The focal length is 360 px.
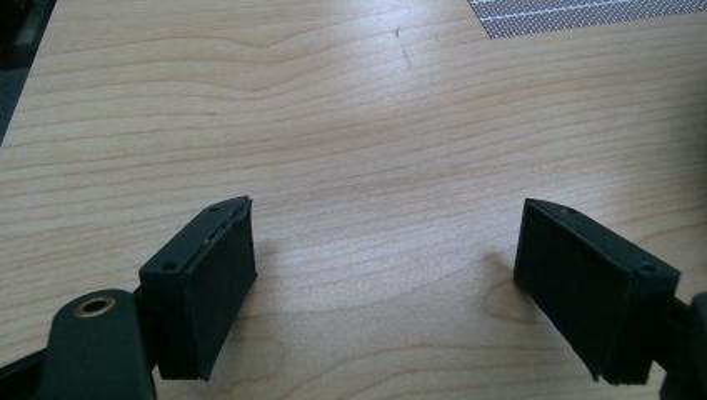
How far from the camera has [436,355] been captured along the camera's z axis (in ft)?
0.305

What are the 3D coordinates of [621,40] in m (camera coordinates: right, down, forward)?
(0.113, -0.068, 0.152)

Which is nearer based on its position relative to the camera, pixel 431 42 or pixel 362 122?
pixel 362 122

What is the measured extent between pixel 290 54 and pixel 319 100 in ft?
0.095

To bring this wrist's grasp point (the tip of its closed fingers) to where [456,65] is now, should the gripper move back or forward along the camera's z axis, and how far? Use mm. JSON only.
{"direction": "forward", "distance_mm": 31}

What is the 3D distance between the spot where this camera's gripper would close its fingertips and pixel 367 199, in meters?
0.009

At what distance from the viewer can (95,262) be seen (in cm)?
10.6

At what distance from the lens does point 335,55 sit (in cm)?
14.8

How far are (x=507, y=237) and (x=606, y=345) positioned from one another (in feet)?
0.153

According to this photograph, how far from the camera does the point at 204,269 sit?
67 millimetres

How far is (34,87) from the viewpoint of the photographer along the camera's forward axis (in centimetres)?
13.9

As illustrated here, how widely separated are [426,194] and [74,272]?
0.353ft

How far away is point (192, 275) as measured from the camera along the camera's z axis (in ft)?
0.206

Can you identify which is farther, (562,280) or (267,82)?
(267,82)

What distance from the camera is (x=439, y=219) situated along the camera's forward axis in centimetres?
11.2

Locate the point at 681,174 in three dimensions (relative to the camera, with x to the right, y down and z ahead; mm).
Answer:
(109, -9, 120)

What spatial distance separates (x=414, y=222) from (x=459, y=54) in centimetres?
8.0

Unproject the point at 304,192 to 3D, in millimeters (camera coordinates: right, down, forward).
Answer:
(-16, -3, 117)

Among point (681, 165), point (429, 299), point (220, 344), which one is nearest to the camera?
point (220, 344)

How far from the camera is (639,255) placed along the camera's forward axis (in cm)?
6.4

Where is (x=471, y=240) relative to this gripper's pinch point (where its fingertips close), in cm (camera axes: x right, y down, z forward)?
(2.6, 0.5, -0.5)

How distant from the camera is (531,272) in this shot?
0.087 meters

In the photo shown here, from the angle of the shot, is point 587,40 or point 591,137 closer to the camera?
point 591,137

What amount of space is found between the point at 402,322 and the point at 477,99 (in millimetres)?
88

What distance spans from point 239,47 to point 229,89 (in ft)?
0.079

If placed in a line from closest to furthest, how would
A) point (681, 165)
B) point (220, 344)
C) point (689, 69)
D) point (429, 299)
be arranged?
point (220, 344) < point (429, 299) < point (681, 165) < point (689, 69)

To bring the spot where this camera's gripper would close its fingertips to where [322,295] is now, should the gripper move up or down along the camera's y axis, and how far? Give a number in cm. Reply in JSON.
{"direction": "down", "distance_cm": 1.9}
